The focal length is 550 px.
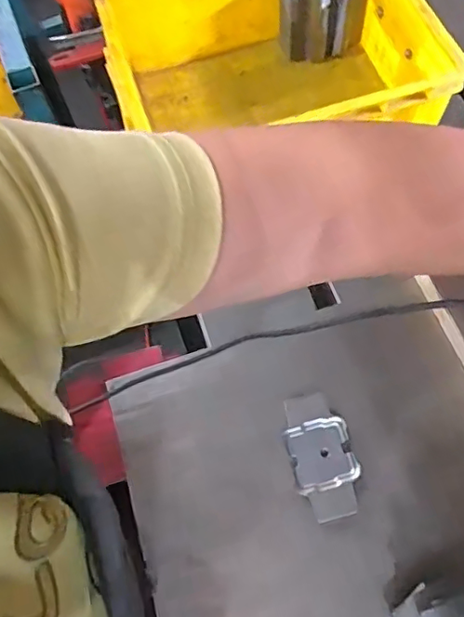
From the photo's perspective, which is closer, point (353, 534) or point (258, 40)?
point (353, 534)

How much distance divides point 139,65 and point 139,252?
2.052 ft

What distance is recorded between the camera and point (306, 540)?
0.49 m

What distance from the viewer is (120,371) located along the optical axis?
565 millimetres

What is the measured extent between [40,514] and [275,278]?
0.15 meters

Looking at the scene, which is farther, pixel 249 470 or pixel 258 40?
pixel 258 40

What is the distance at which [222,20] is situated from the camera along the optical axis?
26.82 inches

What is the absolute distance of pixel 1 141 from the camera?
8.33 inches

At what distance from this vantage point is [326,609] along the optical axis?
0.47 m

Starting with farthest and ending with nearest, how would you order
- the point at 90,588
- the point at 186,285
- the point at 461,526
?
the point at 461,526 → the point at 90,588 → the point at 186,285

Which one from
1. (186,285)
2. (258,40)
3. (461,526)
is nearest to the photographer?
(186,285)

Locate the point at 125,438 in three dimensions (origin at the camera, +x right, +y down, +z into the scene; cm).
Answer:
(-10.3, 12.3, 54.6)

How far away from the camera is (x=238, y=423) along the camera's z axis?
0.53 meters

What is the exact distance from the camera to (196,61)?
0.74m

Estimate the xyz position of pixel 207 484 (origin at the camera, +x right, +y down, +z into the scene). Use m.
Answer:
(-0.022, 0.160, 0.523)

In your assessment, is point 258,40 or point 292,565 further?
point 258,40

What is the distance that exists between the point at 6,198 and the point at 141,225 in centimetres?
5.1

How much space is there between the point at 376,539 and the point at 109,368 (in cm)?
29.3

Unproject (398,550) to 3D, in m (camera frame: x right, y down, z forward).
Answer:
(0.141, 0.202, 0.479)

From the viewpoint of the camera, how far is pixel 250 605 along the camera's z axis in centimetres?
48.3

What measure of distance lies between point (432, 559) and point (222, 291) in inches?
13.62

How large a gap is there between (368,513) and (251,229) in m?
0.34

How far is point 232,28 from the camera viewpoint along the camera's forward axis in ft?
2.27
